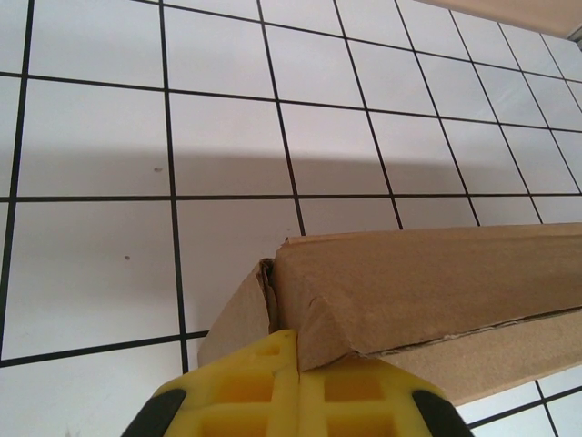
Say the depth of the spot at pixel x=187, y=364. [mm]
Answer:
Depth: 229 mm.
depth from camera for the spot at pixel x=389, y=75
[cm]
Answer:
That's 41.1 cm.
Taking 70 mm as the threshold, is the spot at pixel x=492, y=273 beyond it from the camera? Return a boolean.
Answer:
True
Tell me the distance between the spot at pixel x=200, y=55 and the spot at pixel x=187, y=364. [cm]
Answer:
Around 26.2 cm.
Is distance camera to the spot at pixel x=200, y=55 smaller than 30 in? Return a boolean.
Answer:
True
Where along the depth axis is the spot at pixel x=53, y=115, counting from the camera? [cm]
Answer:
Depth: 25.9 cm.
